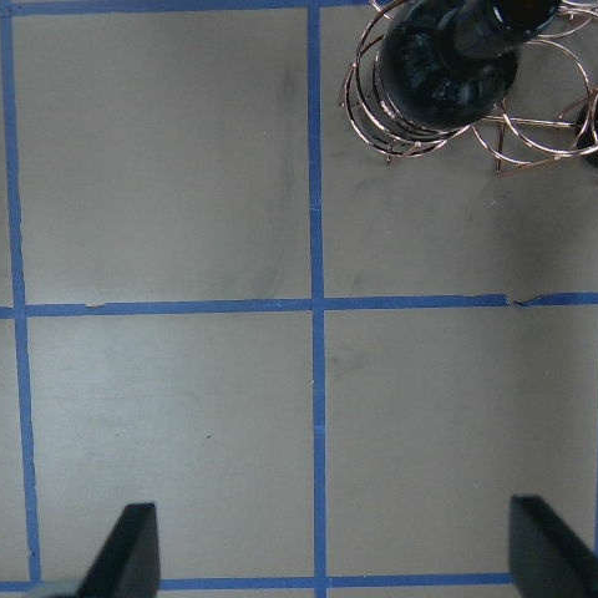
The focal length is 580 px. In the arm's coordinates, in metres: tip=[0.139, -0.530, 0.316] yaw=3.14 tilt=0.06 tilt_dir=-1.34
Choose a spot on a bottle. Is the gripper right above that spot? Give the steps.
Bottle: pixel (449, 50)
Where the gripper would land: (308, 357)
Error right in the image: about 0.064 m
Error up in the image: about 0.168 m
Image right, in the arm's axes = (cos(yaw), sin(yaw)) = (cos(3.14), sin(3.14)) = (-1.000, 0.002)
Image up, in the arm's axes = (-sin(yaw), cos(yaw)) = (-0.002, -1.000)
Move = error right * image right + error up * image up = 0.064 * (-1.000, 0.002) + 0.168 * (-0.002, -1.000) = (-0.064, -0.168) m
Goal = tip + move = (0.139, -0.530) + (-0.064, -0.168) = (0.075, -0.698) m
Length of the move = sqrt((-0.064)^2 + (-0.168)^2) = 0.180 m
Lined up (within 0.02 m)? 0.180 >= 0.02, so no
